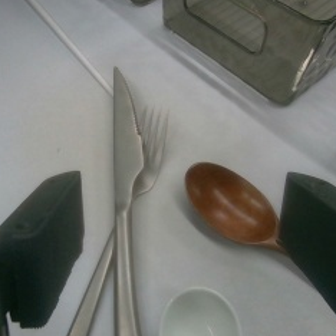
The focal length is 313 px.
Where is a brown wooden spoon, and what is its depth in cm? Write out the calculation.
Location: (230, 206)
Edge pixels: (217, 233), (252, 186)
Apparent size = √((252 − 217)² + (233 − 186)²) = 59 px
True size ≈ 3.8 cm
Distance from the camera = focal length × true size ÷ apparent size = 313 × 3.8 ÷ 59 = 20.2 cm
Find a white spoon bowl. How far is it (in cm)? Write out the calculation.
Location: (200, 316)
Edge pixels: (162, 314), (234, 314)
Apparent size = 234 − 162 = 72 px
True size ≈ 3.7 cm
Distance from the camera = focal length × true size ÷ apparent size = 313 × 3.7 ÷ 72 = 16.1 cm
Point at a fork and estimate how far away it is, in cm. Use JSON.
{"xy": [152, 138], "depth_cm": 23.9}
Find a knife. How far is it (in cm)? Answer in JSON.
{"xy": [126, 175], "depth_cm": 20.8}
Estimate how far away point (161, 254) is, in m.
0.196
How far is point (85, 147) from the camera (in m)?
0.239
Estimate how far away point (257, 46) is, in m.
0.230
